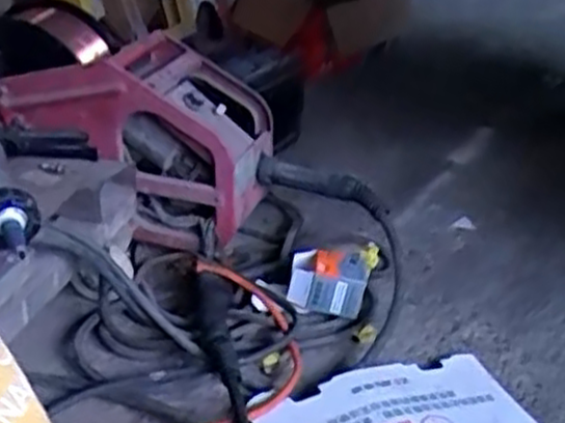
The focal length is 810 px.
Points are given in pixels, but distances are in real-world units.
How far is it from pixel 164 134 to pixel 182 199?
4.73 inches

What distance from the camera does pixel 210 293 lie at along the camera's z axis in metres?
1.230

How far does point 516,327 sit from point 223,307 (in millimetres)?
481

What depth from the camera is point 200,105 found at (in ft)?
4.220

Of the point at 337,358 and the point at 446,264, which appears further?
the point at 446,264

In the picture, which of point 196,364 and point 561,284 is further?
point 561,284

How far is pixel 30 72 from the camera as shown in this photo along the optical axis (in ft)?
4.435

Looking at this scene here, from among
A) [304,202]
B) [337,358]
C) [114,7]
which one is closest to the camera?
[337,358]

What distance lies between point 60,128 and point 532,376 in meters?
0.823

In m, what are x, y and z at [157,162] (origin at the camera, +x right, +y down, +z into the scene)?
(-0.203, -0.080, 1.323)

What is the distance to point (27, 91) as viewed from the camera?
1.362m

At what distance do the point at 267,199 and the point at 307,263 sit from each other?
1.202 ft

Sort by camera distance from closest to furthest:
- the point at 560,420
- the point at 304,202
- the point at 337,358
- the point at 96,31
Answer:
1. the point at 560,420
2. the point at 337,358
3. the point at 96,31
4. the point at 304,202

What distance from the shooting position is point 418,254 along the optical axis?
4.814ft

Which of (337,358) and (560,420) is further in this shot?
(337,358)

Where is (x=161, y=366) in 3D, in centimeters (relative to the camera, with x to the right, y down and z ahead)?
(-16.6, 21.3, 113.1)

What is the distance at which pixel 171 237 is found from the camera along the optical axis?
4.456ft

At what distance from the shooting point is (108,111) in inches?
49.72

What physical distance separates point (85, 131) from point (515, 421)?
0.774 metres

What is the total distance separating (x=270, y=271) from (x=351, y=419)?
384 mm

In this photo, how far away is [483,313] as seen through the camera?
1297 mm

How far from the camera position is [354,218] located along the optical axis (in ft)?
4.604

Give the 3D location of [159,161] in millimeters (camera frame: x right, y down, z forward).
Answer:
(-198, -81, 1313)
